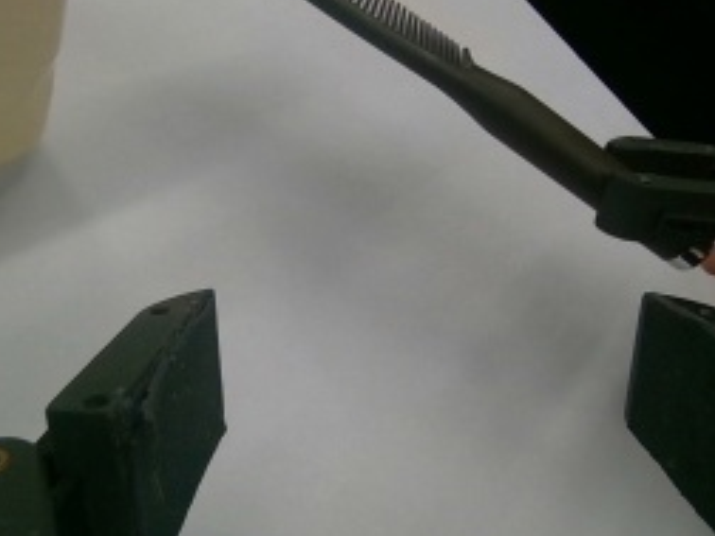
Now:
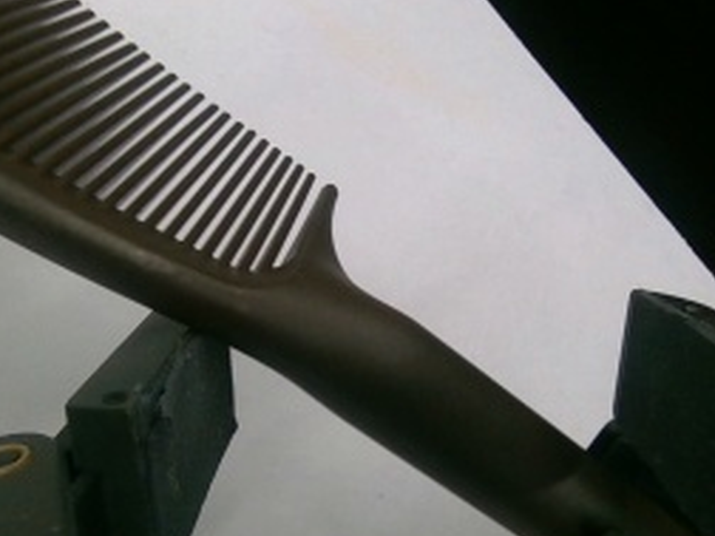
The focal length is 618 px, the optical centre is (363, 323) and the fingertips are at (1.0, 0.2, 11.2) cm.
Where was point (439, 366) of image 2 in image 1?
[532, 107]
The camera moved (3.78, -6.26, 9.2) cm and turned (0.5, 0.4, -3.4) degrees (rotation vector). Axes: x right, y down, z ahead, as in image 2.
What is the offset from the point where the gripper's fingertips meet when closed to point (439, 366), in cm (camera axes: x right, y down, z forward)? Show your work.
Same point in image 1: (532, 107)
Lens distortion: small
Corrected for the turn = (532, 107) rotated by (-0.5, -0.4, 3.4) degrees = (539, 124)
Shift in y = 124 - 366 = -242 px
Pixels from centre = 124 - 323 = -199 px
Depth = (focal length * move down - pixels from centre * move ahead) / shift = (618 * (-6.26) - (-199) * 9.2) / (-242) = (-3868.68 - (-1830.8)) / (-242) = -2037.88 / (-242) = 8.4 cm
Right of the camera = (x - centre x) * depth / focal length = (439 - 363) * 8.4 / 618 = 1.0 cm
Down from the camera = (y - centre y) * depth / focal length = (366 - 323) * 8.4 / 618 = 0.6 cm
From the fingertips = (right, down, depth) - fingertips = (1.0, 0.6, 8.4) - (1.0, 0.2, 11.2) = (0.0, 0.4, -2.8) cm
Between the fingers? maybe
